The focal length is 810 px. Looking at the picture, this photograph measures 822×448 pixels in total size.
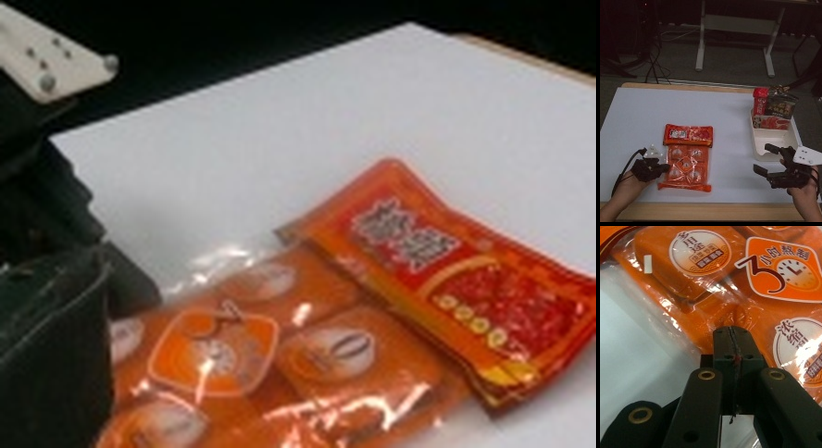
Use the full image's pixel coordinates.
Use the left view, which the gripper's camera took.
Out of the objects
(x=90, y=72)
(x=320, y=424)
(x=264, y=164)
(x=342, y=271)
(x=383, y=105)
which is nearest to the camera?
(x=320, y=424)

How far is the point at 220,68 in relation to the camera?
144.9 cm

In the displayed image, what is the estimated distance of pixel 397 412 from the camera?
33.1cm

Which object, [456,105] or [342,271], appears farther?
[456,105]

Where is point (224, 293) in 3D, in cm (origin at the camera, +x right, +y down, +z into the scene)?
(-3.6, 3.6, 40.7)

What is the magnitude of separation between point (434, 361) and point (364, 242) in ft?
0.296

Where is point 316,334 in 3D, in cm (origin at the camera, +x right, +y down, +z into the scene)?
(0.9, 5.1, 37.0)

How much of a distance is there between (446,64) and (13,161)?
40.6 cm

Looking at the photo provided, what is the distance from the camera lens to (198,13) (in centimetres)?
138.1

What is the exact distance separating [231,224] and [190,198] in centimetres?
4.9

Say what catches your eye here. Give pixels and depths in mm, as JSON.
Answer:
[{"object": "packet", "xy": [302, 371], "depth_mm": 350}]

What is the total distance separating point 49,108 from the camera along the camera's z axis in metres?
0.355

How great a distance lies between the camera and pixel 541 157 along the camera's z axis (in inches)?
20.56

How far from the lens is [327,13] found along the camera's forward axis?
153.2 cm

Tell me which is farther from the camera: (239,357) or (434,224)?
(434,224)

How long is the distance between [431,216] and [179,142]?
24.2 centimetres

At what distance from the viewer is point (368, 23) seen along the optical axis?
1.602m

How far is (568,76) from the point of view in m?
0.630
